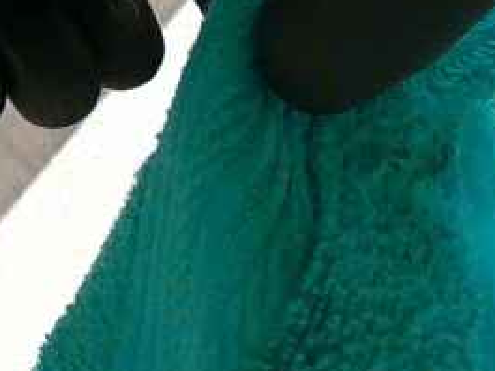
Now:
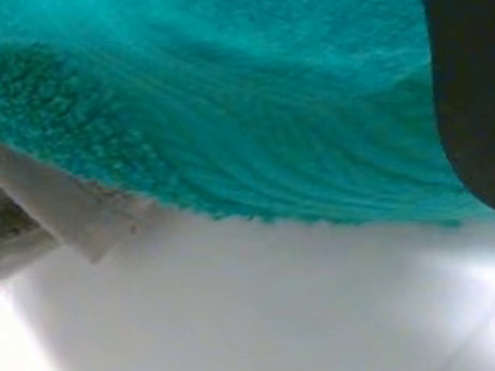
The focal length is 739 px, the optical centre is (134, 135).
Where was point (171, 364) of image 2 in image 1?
out of view
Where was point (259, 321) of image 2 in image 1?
out of view
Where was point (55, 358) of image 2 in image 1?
out of view
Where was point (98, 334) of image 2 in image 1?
out of view
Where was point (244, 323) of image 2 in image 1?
out of view
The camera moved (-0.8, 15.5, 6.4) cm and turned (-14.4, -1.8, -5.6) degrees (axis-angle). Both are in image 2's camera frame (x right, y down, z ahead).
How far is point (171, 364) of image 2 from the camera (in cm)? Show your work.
Match in image 1: out of view, so can't triangulate
Estimated depth ≈ 17.9 cm
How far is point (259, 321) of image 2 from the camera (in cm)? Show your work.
Match in image 1: out of view, so can't triangulate
Estimated depth ≈ 17.4 cm
